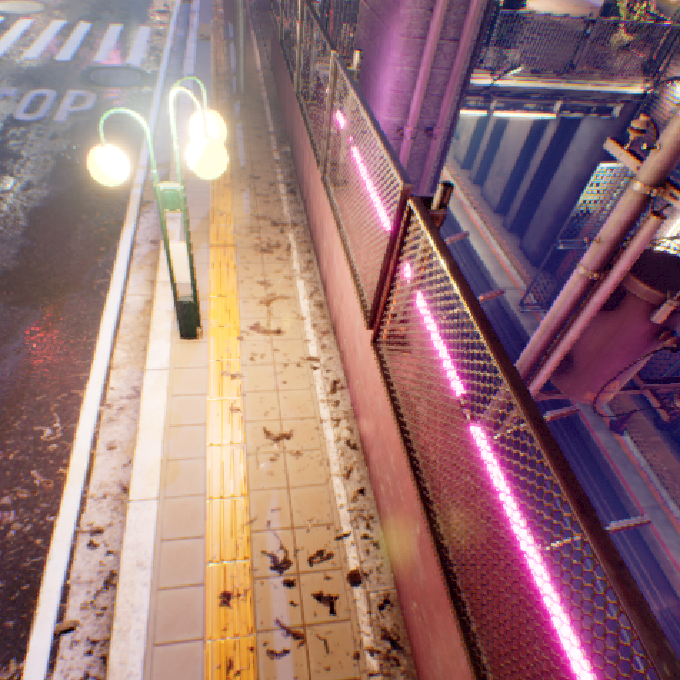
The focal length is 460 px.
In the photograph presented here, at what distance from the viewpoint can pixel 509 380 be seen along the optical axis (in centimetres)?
177

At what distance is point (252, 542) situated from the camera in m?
3.36

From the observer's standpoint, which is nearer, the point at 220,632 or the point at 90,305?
the point at 220,632

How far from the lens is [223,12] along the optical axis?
1423 centimetres

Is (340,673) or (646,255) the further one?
(646,255)

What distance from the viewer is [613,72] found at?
13189 mm

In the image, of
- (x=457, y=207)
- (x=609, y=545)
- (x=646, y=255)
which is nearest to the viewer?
(x=609, y=545)

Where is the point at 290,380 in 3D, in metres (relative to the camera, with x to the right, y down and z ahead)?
(-0.51, 0.42, 4.54)

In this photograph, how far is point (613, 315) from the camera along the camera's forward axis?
15.8ft

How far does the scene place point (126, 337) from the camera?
16.0 ft

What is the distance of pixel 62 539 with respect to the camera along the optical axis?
3.35 metres

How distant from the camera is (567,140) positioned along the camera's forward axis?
54.2 feet

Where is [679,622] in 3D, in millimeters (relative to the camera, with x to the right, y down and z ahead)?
(7225, 6084, 9946)

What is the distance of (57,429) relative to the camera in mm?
4004

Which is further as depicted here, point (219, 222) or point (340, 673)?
point (219, 222)

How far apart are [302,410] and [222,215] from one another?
3.51 metres

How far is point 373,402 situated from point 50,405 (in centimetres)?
308

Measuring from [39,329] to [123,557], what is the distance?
2944mm

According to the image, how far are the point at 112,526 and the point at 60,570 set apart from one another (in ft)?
1.47

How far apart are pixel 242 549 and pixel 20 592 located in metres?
1.62

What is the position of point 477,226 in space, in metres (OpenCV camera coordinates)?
(5.53, -4.55, 19.44)

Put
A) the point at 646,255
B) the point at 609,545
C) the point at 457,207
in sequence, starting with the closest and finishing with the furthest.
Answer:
the point at 609,545
the point at 646,255
the point at 457,207

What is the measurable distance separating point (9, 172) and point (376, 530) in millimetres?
7609
